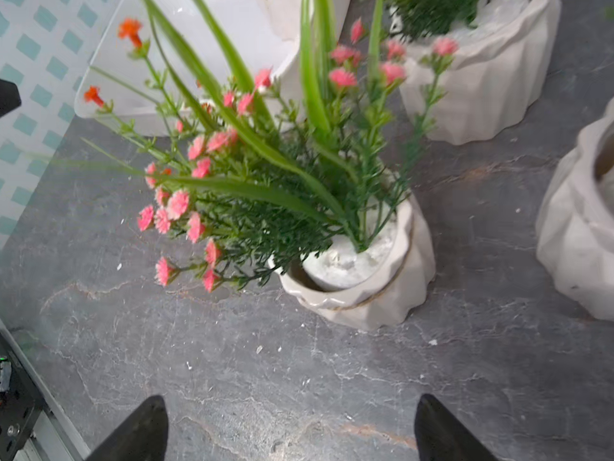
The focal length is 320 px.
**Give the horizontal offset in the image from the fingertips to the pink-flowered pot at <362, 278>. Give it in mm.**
36 mm right

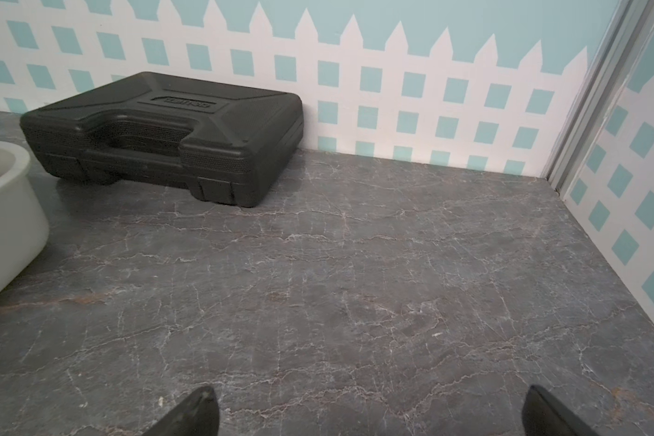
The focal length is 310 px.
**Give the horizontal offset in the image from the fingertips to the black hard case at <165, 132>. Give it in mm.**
218 mm left

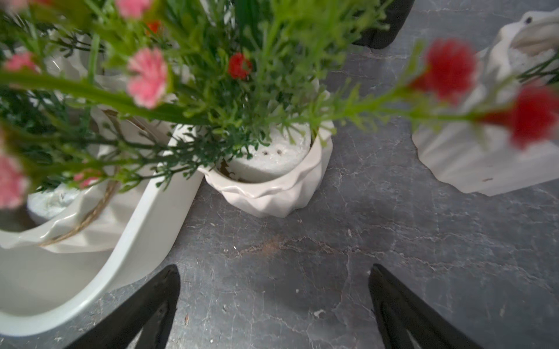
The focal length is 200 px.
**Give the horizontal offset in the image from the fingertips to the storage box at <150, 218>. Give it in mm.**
75 mm left

